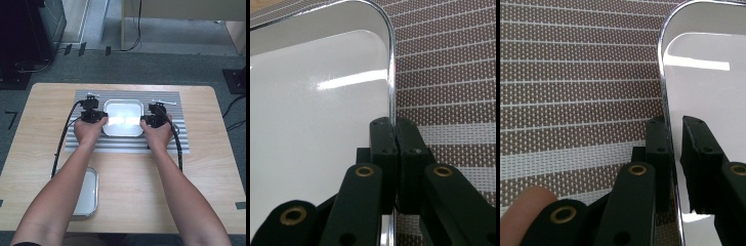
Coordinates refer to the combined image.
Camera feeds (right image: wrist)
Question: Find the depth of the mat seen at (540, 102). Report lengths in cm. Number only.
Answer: 12

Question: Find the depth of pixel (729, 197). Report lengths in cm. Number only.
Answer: 6

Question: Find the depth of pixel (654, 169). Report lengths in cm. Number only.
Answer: 7

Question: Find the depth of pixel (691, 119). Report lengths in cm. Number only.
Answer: 9

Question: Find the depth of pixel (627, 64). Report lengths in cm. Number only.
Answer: 14

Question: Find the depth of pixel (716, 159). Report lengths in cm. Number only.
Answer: 7

